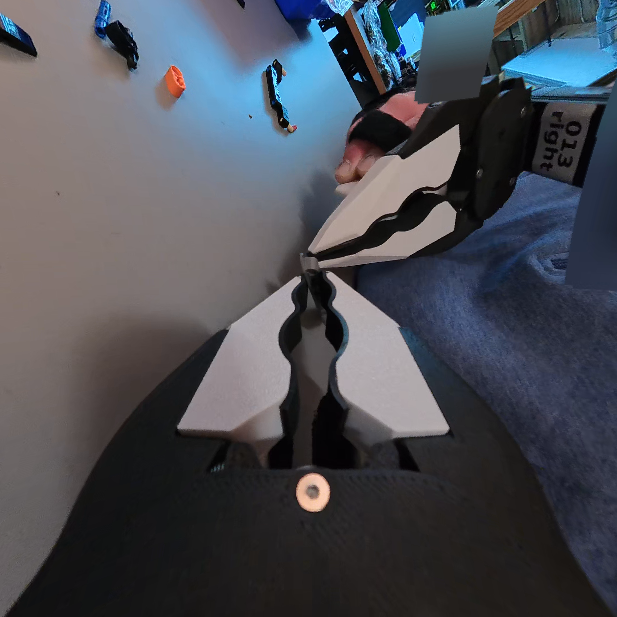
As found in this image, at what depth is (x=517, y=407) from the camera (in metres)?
0.16

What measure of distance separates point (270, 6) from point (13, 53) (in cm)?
38.5

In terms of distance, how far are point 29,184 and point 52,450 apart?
0.09m

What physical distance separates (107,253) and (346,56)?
2.01 m

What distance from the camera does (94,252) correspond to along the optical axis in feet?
0.36

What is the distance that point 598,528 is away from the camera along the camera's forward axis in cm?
13.4

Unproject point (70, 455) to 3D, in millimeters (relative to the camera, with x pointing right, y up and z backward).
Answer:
(-75, -46, -89)

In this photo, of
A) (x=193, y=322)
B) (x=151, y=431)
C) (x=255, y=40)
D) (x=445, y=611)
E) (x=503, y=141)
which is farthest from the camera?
(x=255, y=40)

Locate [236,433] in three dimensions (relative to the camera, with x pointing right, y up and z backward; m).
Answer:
(-0.016, -0.029, -0.064)

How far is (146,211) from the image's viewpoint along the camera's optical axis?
13.3cm

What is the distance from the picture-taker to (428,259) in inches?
9.61

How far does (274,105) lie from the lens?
0.867 feet

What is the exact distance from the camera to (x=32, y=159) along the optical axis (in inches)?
4.10

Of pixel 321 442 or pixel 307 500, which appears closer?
pixel 307 500

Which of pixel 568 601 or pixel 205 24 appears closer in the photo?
pixel 568 601

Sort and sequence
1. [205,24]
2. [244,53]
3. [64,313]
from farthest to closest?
[244,53], [205,24], [64,313]

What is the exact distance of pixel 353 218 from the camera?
5.48 inches

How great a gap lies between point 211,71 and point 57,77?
0.12 meters

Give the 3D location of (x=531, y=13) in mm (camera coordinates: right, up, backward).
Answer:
(3655, 4824, -4259)

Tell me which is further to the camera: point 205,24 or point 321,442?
point 205,24

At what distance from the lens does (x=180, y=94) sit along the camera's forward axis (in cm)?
17.1

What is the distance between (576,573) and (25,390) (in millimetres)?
136

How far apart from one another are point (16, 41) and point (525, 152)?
0.873 ft
